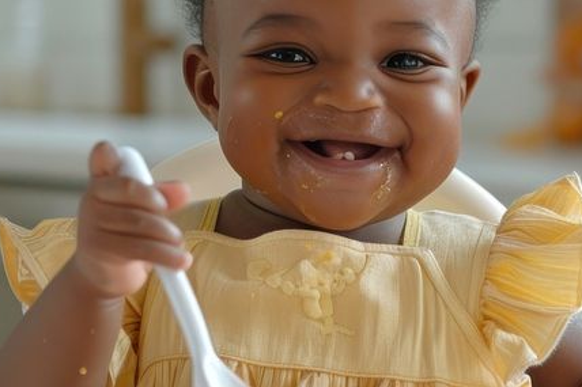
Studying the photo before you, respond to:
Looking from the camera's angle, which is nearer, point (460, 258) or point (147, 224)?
point (147, 224)

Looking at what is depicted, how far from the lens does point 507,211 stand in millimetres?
1012

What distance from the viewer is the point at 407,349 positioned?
955mm

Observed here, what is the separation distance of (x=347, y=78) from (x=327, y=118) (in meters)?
0.02

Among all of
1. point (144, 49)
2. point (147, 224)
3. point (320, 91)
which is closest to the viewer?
point (147, 224)

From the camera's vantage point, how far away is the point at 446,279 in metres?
0.98

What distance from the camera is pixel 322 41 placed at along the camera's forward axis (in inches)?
36.6

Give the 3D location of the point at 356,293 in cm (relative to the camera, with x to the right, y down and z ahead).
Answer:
(4, 6, 96)

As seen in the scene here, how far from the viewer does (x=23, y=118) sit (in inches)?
116

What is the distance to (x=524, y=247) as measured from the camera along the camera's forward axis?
3.15ft

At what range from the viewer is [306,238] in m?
0.99

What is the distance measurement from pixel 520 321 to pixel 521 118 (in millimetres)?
1643

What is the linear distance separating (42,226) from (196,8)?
183mm

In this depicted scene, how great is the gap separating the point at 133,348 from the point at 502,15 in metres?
1.64

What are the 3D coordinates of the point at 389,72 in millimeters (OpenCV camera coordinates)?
(54, -66, 941)

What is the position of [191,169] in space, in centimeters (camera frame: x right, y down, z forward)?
(-7, -2, 122)

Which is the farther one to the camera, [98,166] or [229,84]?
[229,84]

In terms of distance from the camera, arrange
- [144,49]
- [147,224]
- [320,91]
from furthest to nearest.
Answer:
[144,49] → [320,91] → [147,224]

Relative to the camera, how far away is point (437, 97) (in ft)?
3.10

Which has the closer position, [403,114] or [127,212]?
[127,212]

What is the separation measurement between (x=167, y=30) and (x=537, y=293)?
2.07 m

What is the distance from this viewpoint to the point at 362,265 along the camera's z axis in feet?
3.20

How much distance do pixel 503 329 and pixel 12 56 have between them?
7.52 ft
